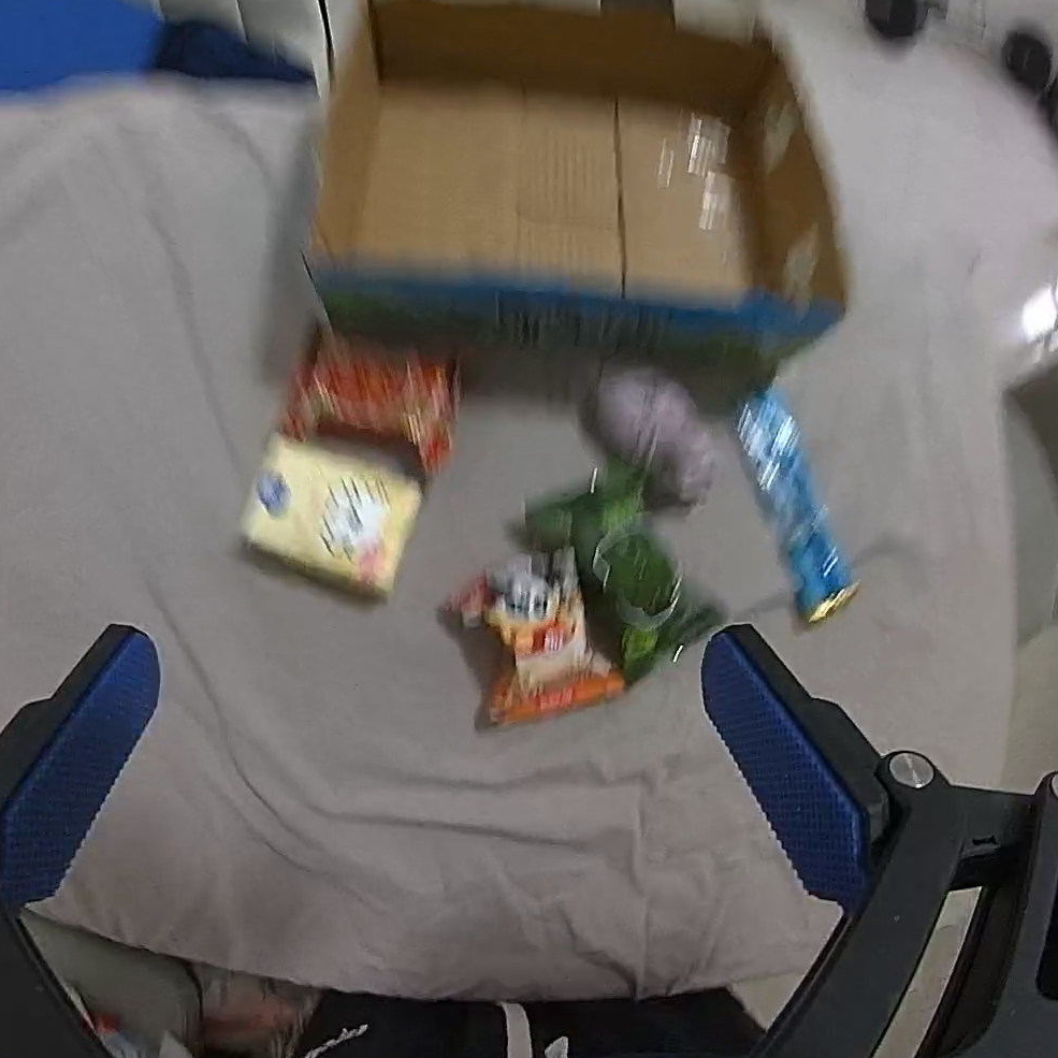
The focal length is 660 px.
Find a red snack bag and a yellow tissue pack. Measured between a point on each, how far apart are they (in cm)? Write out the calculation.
Red snack bag: at (356, 390), depth ≈ 39.1 cm
Yellow tissue pack: at (337, 517), depth ≈ 35.9 cm
Gap in the image plane ≈ 7.2 cm
Depth gap = 39.1 - 35.9 = 3.2 cm
Total distance = sqrt(gap in the image plane^2 + depth gap^2) = sqrt(7.2^2 + 3.2^2) = 7.9 cm
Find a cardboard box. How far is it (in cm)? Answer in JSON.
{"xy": [612, 177], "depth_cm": 45.2}
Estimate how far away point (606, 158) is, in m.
0.46
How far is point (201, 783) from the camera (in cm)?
33.3
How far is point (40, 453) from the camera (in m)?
0.40
